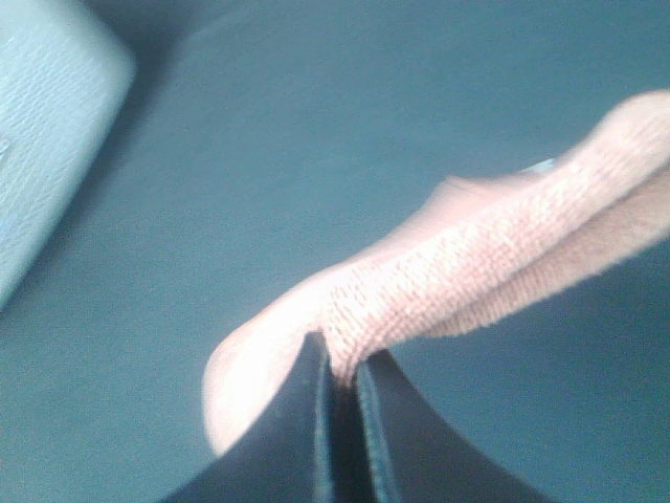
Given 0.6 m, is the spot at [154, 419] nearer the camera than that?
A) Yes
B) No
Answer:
A
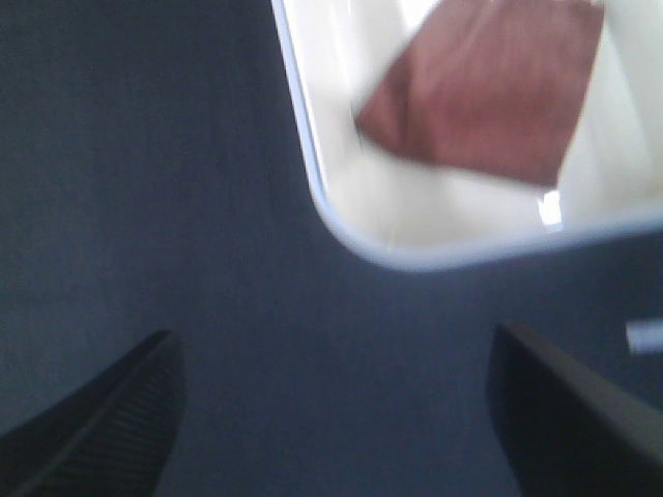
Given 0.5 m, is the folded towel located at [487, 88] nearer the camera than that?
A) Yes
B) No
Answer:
A
